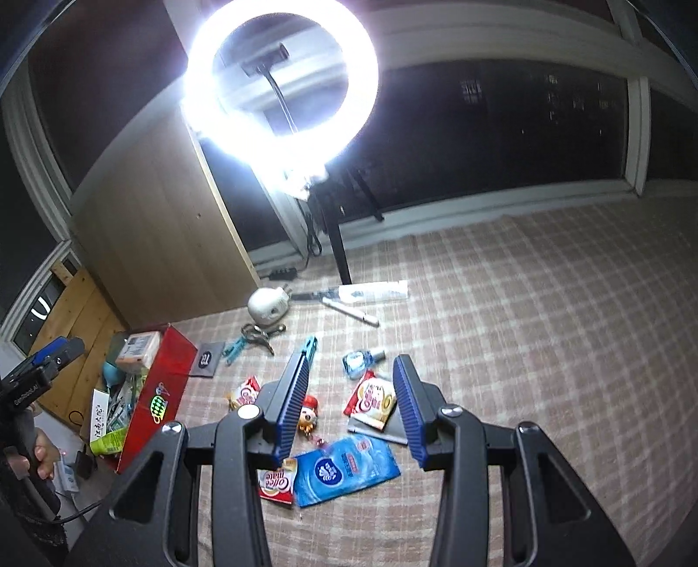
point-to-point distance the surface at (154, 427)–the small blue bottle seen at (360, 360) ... 37.3 centimetres
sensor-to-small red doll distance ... 30.4 centimetres
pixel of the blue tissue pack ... (345, 471)
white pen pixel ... (354, 312)
